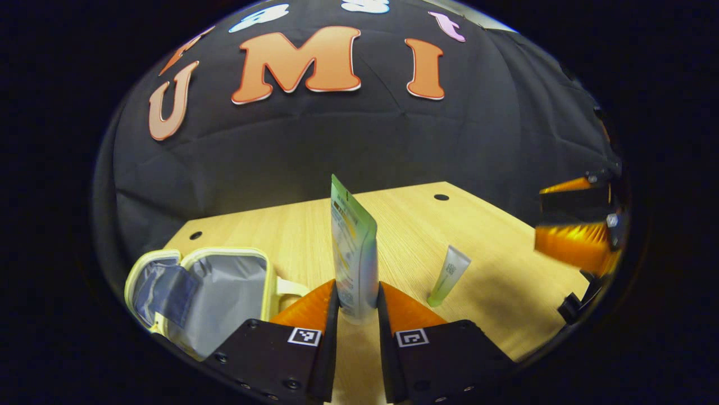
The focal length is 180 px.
Prompt: The spot at pixel (214, 216) — depth? Give it in centimetres. Number only.
Response: 53.3

Prompt: At what distance from the camera does the spot at pixel (300, 97) appear? Give it in centimetres. Number only.
Response: 40.4

Prompt: Camera-to-spot at pixel (460, 146) range? Give it in centimetres. Number only.
Response: 62.0

